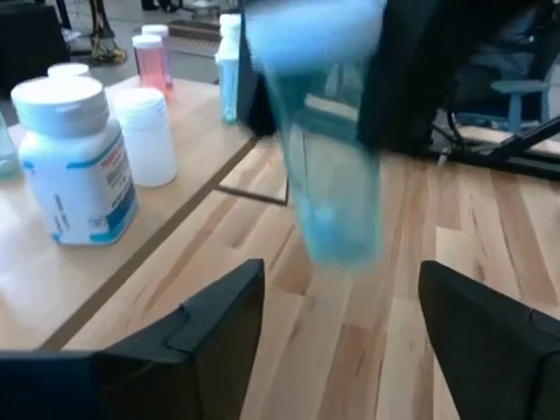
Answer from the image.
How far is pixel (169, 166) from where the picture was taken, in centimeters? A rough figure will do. roughly 28 centimeters
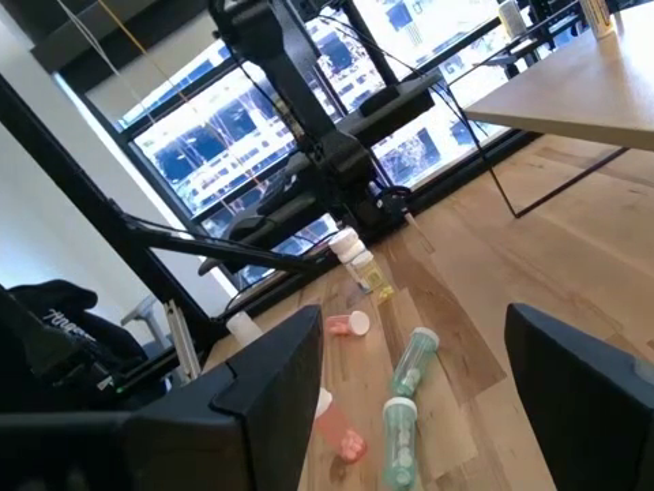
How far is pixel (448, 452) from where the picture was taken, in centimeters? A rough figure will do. roughly 30 centimeters
